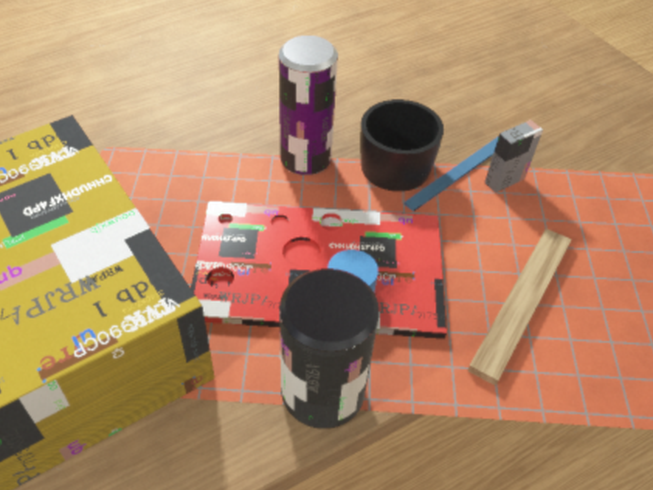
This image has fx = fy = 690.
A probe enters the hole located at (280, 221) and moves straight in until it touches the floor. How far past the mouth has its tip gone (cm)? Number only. 0.3
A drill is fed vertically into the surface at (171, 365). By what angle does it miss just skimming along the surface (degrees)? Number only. 0
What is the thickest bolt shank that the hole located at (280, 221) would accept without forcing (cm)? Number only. 1.8
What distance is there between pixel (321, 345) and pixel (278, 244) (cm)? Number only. 20.9
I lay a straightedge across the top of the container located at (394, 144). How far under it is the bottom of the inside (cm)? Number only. 5.1
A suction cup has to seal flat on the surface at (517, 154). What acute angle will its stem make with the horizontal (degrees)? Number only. 0
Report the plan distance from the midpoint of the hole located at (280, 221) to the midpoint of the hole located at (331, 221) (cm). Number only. 4.8
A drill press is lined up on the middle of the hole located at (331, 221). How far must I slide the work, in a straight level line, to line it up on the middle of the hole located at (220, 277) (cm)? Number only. 12.0
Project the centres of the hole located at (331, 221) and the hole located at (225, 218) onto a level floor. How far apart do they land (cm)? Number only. 10.0
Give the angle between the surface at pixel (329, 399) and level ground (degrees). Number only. 90
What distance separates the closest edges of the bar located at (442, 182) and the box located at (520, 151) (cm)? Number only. 2.0
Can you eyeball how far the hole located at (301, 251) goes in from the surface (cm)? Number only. 0.5
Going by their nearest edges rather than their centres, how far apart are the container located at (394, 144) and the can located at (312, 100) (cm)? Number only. 2.6
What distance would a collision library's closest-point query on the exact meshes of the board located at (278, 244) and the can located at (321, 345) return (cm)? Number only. 2.4
